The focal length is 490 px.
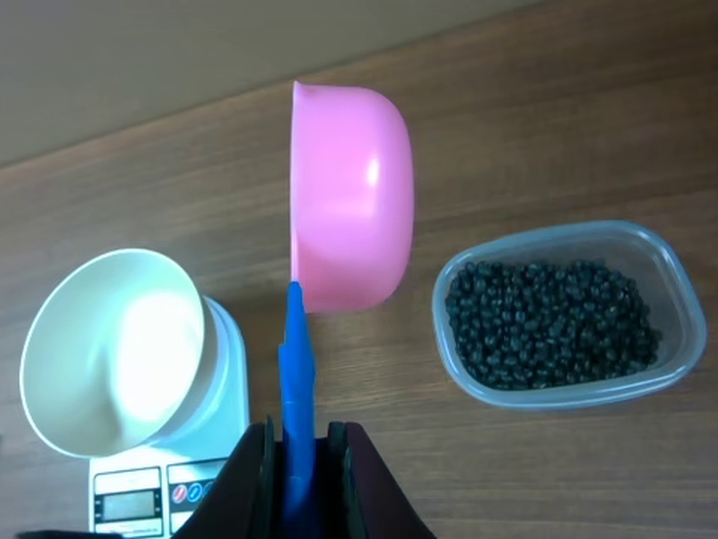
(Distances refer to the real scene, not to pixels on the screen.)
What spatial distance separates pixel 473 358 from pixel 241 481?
29.4cm

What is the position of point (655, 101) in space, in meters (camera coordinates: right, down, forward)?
(0.268, -0.153, 0.468)

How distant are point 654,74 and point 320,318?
384mm

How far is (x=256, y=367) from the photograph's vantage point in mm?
441

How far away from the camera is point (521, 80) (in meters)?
0.503

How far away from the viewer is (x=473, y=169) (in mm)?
476

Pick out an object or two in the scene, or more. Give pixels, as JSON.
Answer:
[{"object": "clear tub", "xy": [569, 313]}, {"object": "pink scoop", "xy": [349, 195]}]

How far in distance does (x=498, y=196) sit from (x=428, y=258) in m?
0.087

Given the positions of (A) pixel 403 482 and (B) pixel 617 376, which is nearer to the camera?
(B) pixel 617 376

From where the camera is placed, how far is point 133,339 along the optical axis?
0.427 meters

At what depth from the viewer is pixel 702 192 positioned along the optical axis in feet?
1.405

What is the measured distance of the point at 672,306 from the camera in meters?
0.341

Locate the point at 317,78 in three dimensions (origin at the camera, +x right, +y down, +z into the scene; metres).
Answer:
(-0.048, -0.221, 0.558)

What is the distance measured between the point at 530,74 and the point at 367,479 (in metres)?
0.518

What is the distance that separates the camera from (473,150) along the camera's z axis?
0.484m

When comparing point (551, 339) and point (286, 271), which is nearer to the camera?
point (551, 339)

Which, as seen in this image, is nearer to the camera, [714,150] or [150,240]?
[714,150]

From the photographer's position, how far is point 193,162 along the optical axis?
548mm
